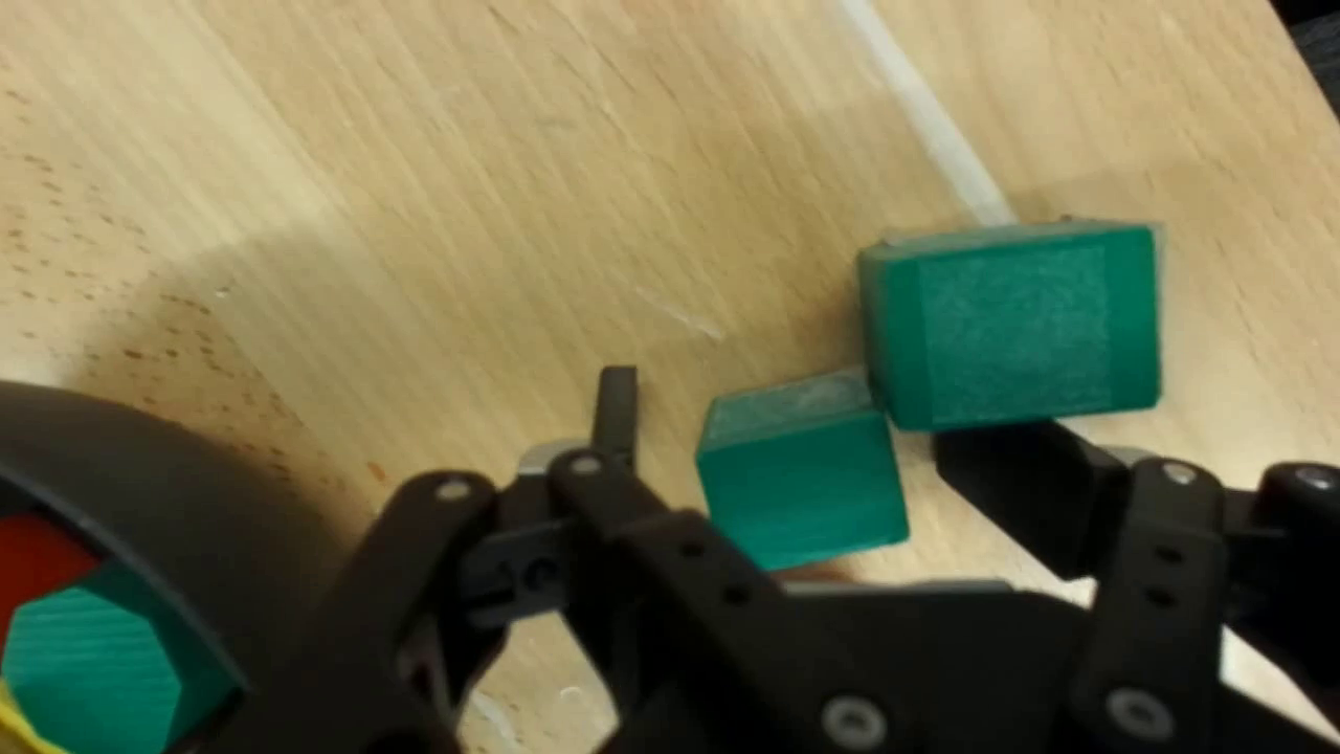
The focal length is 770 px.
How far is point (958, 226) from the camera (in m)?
0.15
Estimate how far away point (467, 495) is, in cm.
11.0
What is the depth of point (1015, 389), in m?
0.12
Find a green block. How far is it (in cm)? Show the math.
Pixel: (802, 483)
Edge pixels: (704, 493), (893, 452)
Size in the image = √((893 − 704)² + (493 − 452)²) = 193 px
Actual size ≈ 3.2 cm
Distance = focal length × actual size ÷ size in the image = 770 × 3.2 ÷ 193 = 12.8 cm
